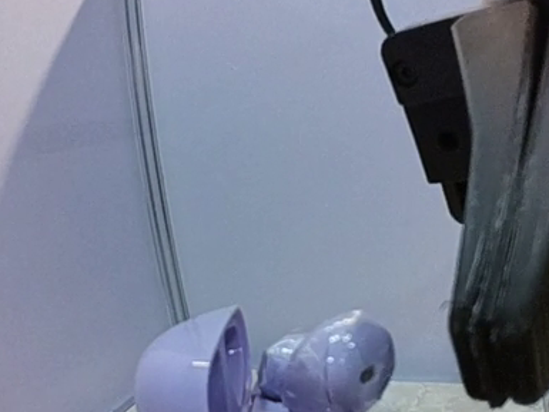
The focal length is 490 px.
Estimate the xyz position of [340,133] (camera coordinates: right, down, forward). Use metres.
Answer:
(0.110, -0.123, 0.810)

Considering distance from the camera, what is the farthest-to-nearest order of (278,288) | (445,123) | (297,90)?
(278,288) → (297,90) → (445,123)

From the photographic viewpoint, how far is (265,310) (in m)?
0.94

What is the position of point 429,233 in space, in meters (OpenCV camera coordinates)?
(0.258, 0.044, 0.778)

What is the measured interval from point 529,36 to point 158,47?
0.94 meters

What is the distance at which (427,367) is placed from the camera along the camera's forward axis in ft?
2.69

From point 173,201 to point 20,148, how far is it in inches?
14.22

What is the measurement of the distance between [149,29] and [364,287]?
0.66 metres

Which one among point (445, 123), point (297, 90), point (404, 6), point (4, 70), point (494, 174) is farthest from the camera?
point (297, 90)

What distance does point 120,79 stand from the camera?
91.4 cm

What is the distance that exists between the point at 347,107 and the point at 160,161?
1.329 feet

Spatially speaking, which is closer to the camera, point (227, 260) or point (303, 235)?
point (303, 235)

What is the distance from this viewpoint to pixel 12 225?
2.199 feet

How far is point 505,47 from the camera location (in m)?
0.08

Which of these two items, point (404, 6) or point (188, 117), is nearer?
point (404, 6)

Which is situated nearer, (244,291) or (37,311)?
(37,311)

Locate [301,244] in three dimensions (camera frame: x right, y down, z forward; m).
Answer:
(0.049, 0.070, 0.879)

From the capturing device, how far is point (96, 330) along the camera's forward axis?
0.82 meters

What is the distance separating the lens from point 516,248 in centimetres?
5.2

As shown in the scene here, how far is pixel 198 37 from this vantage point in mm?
885

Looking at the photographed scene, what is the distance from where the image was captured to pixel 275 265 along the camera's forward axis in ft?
2.99

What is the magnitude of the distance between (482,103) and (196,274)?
3.148ft

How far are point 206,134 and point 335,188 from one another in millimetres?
274
